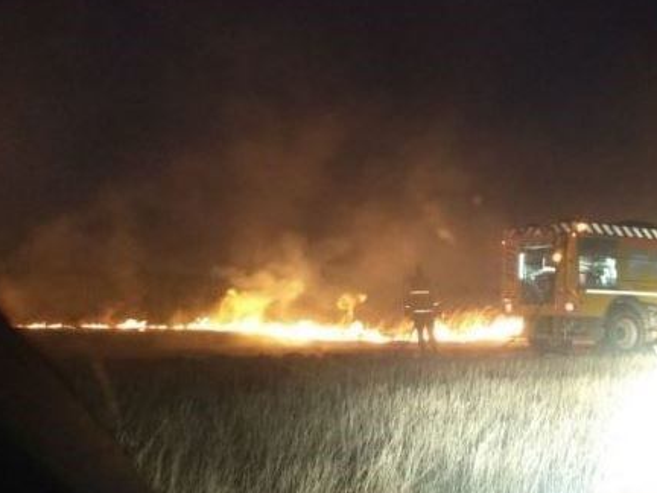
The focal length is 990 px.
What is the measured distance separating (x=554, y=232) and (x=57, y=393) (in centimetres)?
2276

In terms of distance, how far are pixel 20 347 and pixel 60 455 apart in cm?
29

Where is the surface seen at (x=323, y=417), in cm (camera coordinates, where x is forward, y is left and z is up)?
(1058, 5, -182)

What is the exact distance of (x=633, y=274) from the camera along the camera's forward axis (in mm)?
24820

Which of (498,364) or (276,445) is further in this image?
(498,364)

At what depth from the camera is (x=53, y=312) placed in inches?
1699

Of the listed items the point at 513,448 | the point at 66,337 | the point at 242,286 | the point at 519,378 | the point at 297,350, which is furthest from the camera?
the point at 242,286

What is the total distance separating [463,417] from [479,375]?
5.64m

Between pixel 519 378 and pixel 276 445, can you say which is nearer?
pixel 276 445

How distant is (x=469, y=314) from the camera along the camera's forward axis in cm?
3410

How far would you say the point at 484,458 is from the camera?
806 cm

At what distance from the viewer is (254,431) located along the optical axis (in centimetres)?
976

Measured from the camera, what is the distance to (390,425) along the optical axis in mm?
9801

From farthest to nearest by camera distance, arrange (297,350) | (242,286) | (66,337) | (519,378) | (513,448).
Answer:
(242,286), (66,337), (297,350), (519,378), (513,448)

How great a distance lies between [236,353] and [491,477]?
15617mm

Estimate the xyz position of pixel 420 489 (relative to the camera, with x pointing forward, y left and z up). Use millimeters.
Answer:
(7303, -679, -1791)

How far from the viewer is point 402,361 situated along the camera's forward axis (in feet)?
64.4

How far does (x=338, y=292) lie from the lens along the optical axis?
39.2 meters

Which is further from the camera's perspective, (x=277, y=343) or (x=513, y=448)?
(x=277, y=343)

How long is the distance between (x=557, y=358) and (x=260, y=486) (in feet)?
49.2

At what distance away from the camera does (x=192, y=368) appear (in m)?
17.1

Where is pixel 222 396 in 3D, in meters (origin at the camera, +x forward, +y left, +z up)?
(12.73, 1.34, -1.90)

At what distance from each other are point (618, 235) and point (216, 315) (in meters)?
19.3
